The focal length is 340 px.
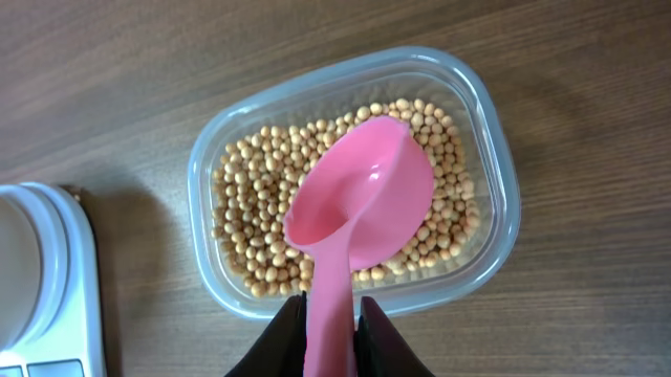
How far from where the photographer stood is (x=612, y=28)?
0.630 feet

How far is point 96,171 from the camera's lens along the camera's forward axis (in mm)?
315

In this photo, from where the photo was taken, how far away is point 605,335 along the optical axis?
0.587ft

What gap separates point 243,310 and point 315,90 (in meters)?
0.117

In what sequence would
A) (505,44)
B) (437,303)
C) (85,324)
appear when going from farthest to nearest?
1. (85,324)
2. (505,44)
3. (437,303)

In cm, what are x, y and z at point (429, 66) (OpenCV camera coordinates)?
(4.4, -5.5, 15.3)

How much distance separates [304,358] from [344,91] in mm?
129

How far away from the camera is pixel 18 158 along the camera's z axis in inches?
14.01

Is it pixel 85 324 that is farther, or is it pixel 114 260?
pixel 114 260

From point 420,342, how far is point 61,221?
30.6cm

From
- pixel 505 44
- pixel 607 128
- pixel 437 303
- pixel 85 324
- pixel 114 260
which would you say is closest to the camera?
pixel 437 303

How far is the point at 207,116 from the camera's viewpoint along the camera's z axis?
280mm

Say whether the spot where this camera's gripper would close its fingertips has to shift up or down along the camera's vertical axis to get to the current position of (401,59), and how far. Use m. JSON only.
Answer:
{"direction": "up", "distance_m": 0.094}

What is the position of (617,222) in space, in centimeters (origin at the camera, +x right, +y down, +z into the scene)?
(15.5, 1.9, 18.2)

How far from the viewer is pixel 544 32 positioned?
20.3 centimetres

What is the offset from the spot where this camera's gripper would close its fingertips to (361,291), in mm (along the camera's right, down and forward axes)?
(14, 16, 71)

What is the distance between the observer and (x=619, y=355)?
0.579ft

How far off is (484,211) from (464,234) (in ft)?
0.058

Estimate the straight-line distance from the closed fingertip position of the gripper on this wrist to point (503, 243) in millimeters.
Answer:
83

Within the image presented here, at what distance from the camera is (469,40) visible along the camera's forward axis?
21.8cm

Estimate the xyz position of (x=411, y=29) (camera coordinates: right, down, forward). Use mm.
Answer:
(54, -108, 231)

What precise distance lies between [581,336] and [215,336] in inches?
9.37

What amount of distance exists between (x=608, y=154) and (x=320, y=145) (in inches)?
6.34

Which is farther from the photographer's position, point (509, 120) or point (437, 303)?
point (509, 120)

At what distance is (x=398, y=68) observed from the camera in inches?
6.27

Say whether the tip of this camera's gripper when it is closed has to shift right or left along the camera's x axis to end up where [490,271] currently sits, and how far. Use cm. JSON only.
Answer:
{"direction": "right", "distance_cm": 6.5}
